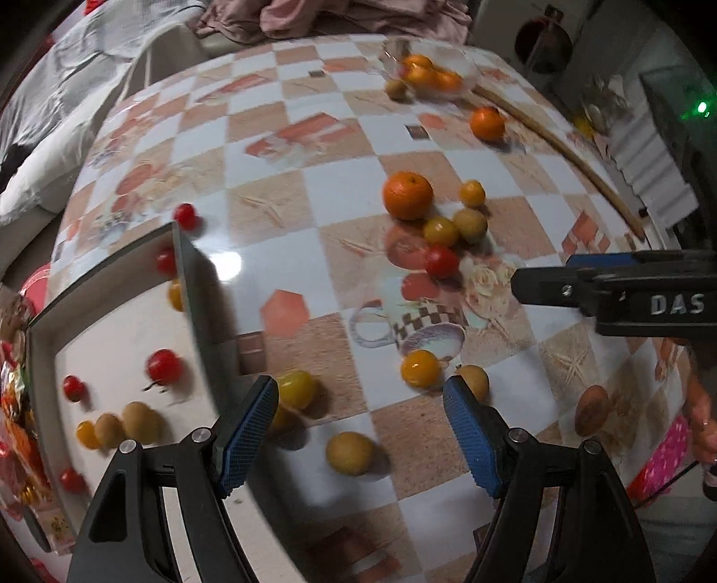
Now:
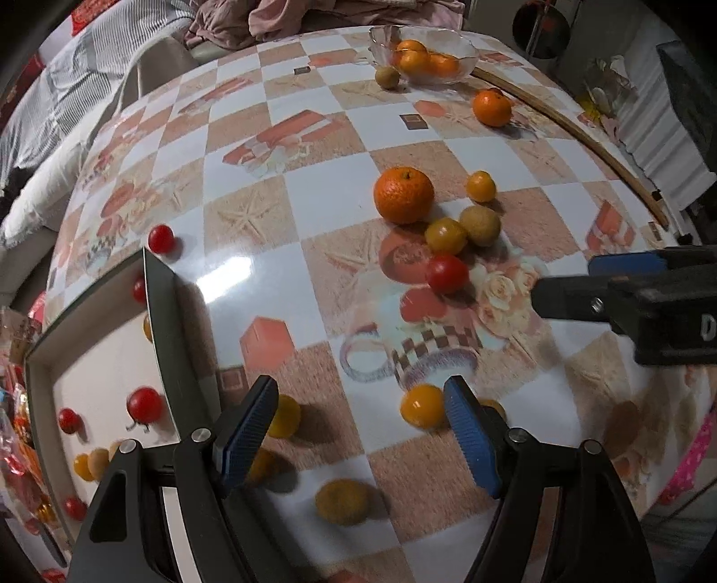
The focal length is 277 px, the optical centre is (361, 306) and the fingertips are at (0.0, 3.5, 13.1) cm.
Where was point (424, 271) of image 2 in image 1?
[422, 259]
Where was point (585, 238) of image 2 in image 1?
[562, 242]
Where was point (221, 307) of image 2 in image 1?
[242, 281]
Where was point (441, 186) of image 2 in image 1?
[438, 190]
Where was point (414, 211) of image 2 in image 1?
[416, 210]
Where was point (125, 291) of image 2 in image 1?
[145, 262]
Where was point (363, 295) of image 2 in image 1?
[370, 276]
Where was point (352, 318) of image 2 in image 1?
[360, 294]
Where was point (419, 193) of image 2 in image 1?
[421, 194]
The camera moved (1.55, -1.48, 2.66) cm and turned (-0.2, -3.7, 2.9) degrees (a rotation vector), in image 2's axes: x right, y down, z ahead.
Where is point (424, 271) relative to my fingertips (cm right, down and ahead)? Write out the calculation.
In image 1: (422, 259)
Lens distortion: small
With the camera's turn undone = (422, 259) rotated by (0.2, 3.7, -2.9) degrees = (439, 254)
Shift in y = 254 - 271 = -17 px
Pixels from centre = 254 - 306 = -52 px
Depth = (focal length * move down - pixels from centre * move ahead) / shift = (277 * (-1.48) - (-52) * 2.66) / (-17) = (-409.96 - (-138.32)) / (-17) = -271.64 / (-17) = 16.0 cm
Right of the camera = (x - centre x) * depth / focal length = (424 - 361) * 16.0 / 277 = 3.6 cm
Down from the camera = (y - centre y) * depth / focal length = (271 - 306) * 16.0 / 277 = -2.0 cm
From the fingertips = (right, down, depth) - fingertips = (3.6, -2.0, 16.0) - (0.0, 3.5, 13.1) = (3.6, -5.5, 2.9) cm
Would the fingertips close on that exact spot? no
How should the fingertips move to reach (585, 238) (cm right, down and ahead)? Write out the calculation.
In image 1: (562, 242)
Lens distortion: too large to triangulate
Estimated depth: about 16.5 cm
Right of the camera: about 18.3 cm
Down from the camera: about -5.5 cm
From the fingertips = (right, down, depth) - fingertips = (18.3, -5.5, 16.5) - (0.0, 3.5, 13.1) = (18.3, -9.0, 3.4) cm
Would the fingertips close on that exact spot? no
